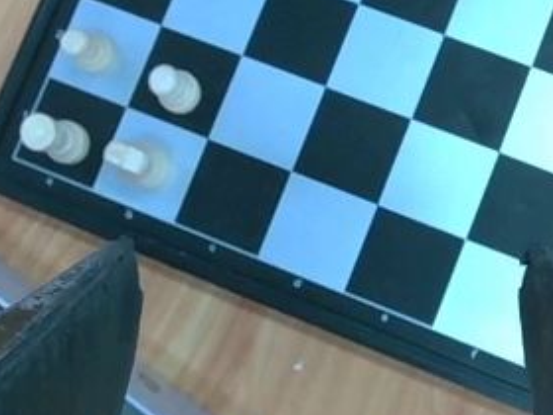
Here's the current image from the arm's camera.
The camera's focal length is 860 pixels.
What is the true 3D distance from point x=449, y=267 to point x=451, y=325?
21mm.
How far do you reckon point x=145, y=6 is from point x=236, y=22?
38mm.
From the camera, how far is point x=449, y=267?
319mm.
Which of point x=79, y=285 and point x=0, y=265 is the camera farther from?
Point x=0, y=265.
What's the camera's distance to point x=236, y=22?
338mm.
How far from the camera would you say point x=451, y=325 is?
318mm.
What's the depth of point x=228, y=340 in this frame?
351mm.
